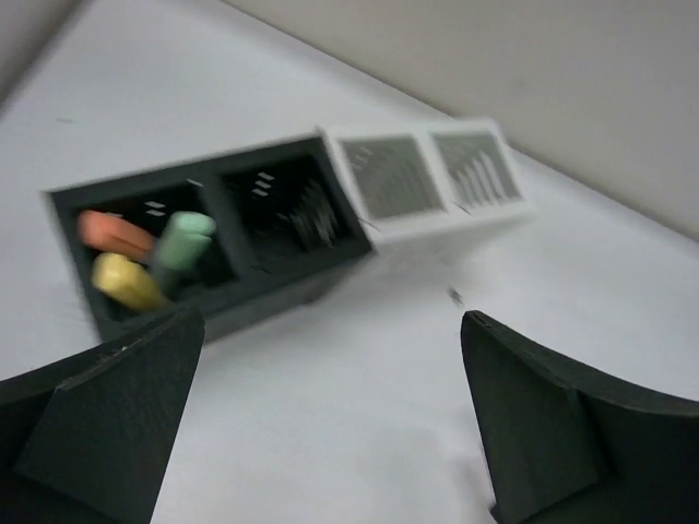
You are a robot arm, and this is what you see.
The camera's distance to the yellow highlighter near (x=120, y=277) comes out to 24.4 centimeters.
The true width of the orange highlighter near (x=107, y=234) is 2.1 centimeters.
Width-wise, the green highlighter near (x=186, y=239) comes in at 2.8 centimeters.
